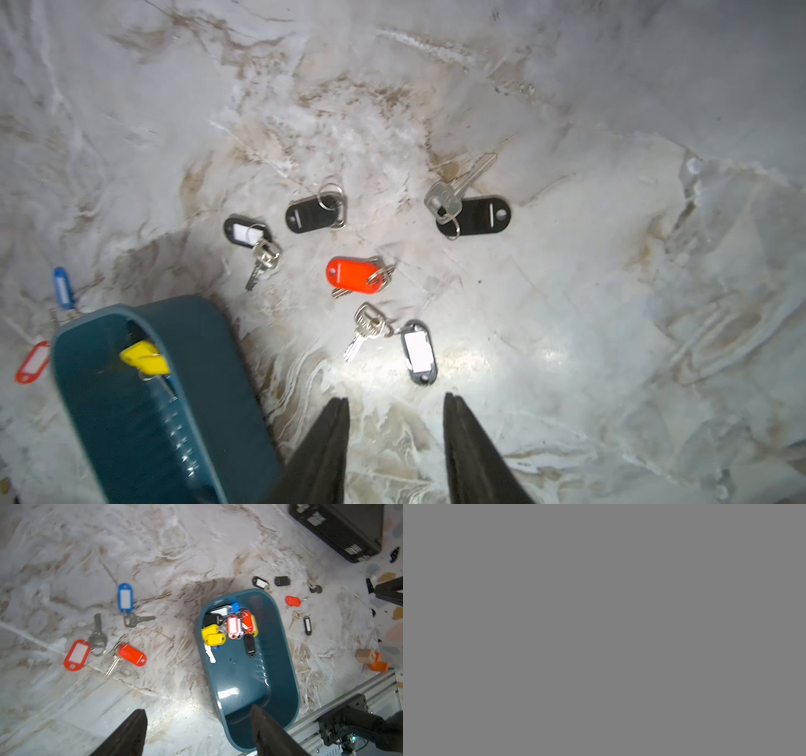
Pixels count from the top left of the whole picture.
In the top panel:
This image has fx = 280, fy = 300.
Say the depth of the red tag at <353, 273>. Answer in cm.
22.0 centimeters
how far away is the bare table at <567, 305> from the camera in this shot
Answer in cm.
18.3 centimeters
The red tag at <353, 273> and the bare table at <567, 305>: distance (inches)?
5.9 inches
